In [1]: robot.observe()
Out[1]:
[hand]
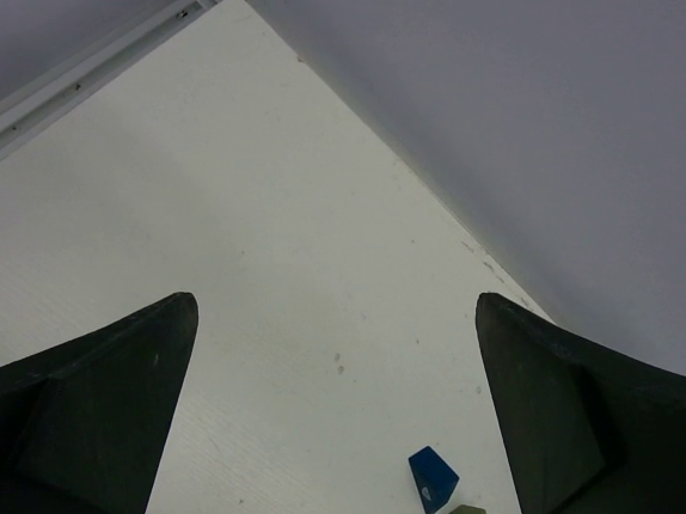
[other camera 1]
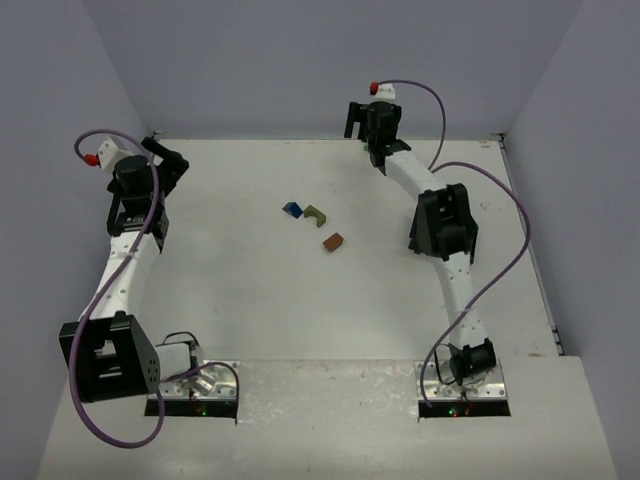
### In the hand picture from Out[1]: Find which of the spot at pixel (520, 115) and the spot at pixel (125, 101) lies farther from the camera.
spot at pixel (520, 115)

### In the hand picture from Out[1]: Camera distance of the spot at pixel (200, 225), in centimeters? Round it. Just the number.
39

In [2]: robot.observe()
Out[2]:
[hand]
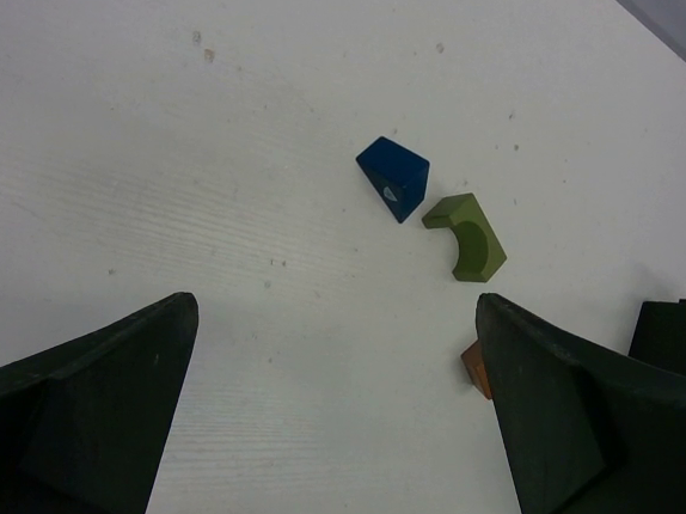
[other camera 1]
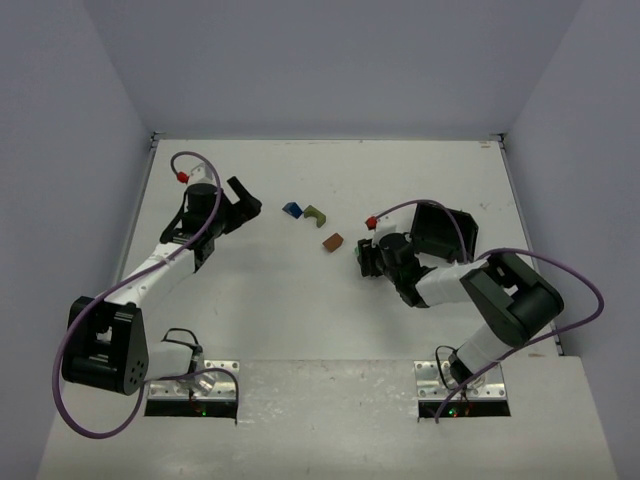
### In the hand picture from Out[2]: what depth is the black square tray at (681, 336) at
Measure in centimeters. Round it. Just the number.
44

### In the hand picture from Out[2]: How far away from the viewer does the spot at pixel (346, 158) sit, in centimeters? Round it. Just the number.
31

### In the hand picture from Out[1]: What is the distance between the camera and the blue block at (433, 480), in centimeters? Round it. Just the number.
42

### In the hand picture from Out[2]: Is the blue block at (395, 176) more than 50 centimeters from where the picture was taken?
Nope

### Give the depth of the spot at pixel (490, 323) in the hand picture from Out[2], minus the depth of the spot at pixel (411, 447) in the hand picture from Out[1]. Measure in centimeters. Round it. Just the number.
-31

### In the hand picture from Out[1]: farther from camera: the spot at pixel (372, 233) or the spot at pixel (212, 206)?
spot at pixel (372, 233)

